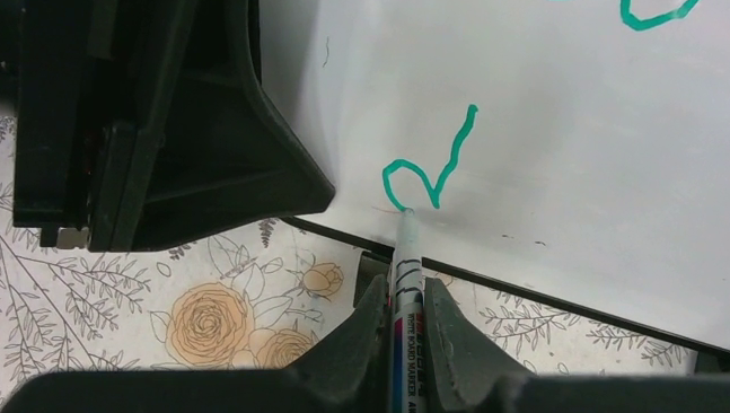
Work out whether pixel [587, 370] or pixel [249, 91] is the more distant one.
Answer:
pixel [587, 370]
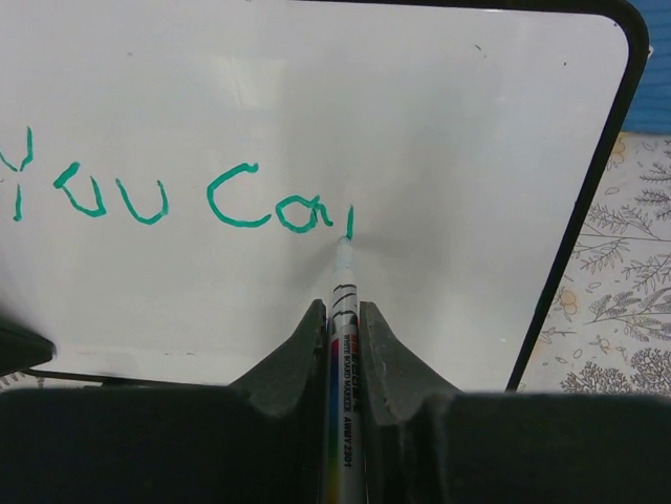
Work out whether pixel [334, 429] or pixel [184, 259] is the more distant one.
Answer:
pixel [184, 259]
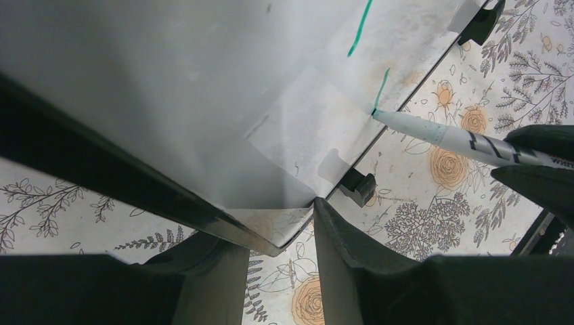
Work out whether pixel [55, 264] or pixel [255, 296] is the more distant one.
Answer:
pixel [255, 296]
